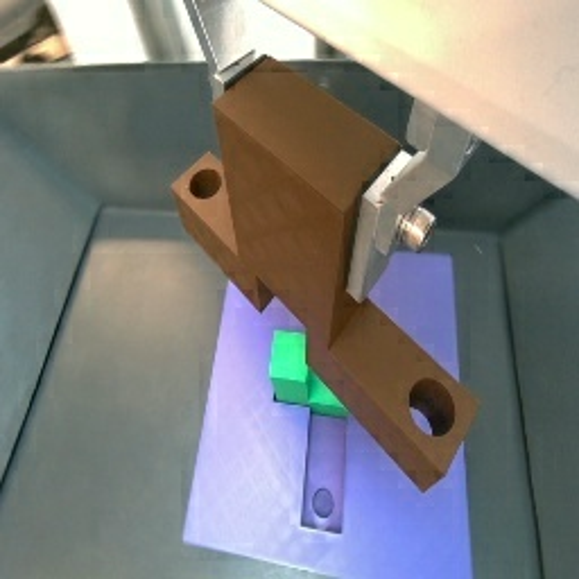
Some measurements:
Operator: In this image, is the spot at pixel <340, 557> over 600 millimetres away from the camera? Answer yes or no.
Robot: no
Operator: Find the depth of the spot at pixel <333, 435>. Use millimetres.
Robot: 331 millimetres
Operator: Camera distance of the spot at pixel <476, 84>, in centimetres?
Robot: 6.3 centimetres
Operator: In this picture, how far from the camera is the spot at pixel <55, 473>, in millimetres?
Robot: 377 millimetres
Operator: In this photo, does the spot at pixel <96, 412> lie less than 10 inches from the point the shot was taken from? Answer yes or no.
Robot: no
